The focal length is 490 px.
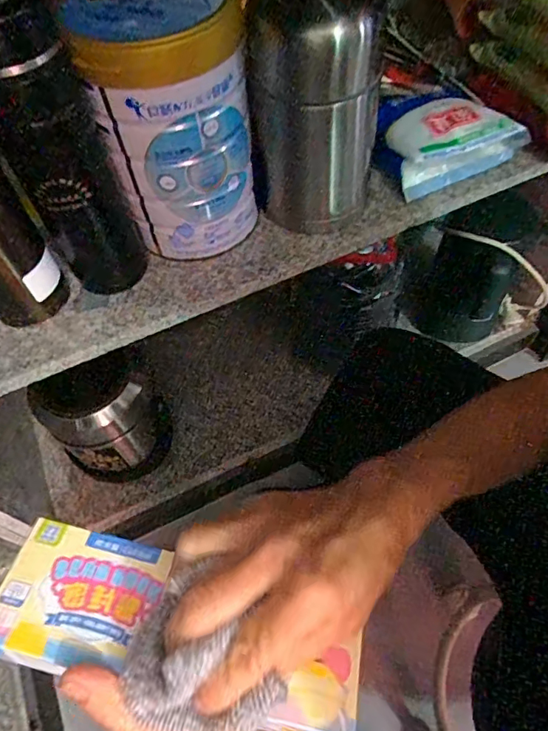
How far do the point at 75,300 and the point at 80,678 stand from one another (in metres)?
0.304

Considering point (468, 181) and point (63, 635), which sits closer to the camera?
point (63, 635)

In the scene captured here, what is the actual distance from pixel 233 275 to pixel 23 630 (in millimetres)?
305

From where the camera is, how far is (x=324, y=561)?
8.98 inches

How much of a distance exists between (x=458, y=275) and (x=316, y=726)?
0.601 meters

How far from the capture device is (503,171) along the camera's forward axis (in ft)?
1.617

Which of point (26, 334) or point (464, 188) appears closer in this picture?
point (26, 334)

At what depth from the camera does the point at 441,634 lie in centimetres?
64.8

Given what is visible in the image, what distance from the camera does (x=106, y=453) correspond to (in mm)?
599

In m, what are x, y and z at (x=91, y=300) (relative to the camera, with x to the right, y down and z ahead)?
(-0.163, -0.058, 0.440)

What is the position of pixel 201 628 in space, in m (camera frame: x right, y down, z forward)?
(-0.033, 0.119, 0.224)

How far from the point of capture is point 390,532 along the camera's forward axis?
0.822 feet

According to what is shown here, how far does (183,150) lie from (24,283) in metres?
0.166

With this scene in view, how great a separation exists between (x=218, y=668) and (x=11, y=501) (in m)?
0.468

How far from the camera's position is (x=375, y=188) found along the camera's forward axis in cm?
48.3

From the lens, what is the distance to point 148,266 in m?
0.456

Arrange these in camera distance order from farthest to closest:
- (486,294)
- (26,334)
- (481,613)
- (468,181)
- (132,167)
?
1. (486,294)
2. (481,613)
3. (468,181)
4. (26,334)
5. (132,167)

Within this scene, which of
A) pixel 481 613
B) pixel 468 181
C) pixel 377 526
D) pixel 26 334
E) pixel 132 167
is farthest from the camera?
pixel 481 613

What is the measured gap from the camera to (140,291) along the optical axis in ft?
1.450

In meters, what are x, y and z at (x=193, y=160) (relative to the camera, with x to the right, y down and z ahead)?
(-0.061, -0.155, 0.372)

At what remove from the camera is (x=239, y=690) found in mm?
222

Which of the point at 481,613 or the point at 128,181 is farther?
the point at 481,613
